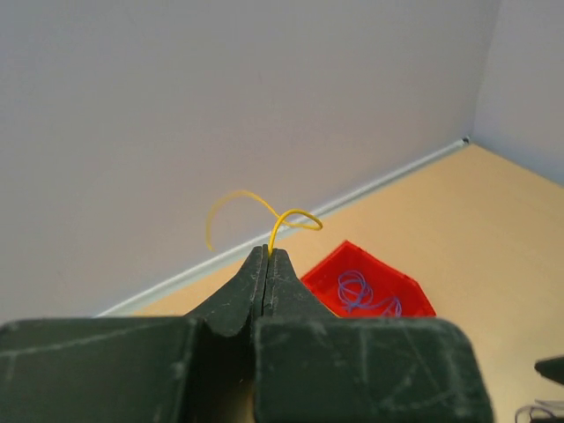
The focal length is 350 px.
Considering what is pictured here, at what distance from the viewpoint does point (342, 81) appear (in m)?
0.628

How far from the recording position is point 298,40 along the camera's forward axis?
0.548 meters

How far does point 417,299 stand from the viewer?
1.726 ft

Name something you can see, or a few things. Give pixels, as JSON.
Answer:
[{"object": "single yellow cable", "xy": [284, 216]}]

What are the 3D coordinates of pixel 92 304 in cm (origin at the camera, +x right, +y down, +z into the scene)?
(-37.1, 17.0, 66.1)

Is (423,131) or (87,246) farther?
(423,131)

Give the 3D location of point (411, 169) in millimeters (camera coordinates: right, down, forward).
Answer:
(312, -115, 843)

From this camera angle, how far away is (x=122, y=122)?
49.9 centimetres

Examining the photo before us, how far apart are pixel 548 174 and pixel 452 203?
0.234 metres

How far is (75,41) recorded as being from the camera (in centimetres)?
42.2

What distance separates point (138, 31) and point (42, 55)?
11.7 centimetres

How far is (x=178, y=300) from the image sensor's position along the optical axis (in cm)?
66.9

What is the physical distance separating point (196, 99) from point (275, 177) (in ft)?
0.732

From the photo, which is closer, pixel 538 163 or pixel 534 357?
pixel 534 357

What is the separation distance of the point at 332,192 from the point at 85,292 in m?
0.539

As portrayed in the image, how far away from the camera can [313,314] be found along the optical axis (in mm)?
78

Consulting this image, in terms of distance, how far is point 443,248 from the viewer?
64.7 cm

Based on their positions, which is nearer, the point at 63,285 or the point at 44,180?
the point at 44,180
